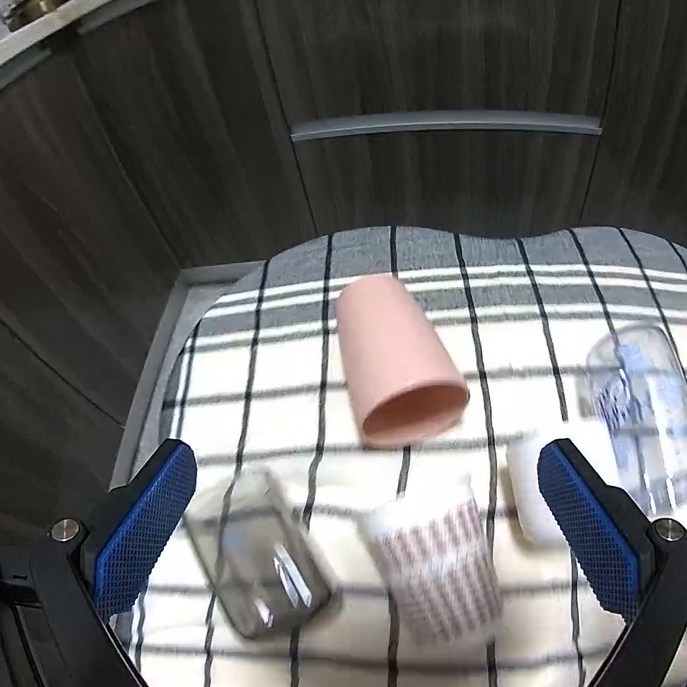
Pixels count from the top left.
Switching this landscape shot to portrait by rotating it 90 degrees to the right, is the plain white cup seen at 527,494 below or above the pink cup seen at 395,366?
below
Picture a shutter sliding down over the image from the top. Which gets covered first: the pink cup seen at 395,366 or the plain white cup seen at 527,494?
the pink cup
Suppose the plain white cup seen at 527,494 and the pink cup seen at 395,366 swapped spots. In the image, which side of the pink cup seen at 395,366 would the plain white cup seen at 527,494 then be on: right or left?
left
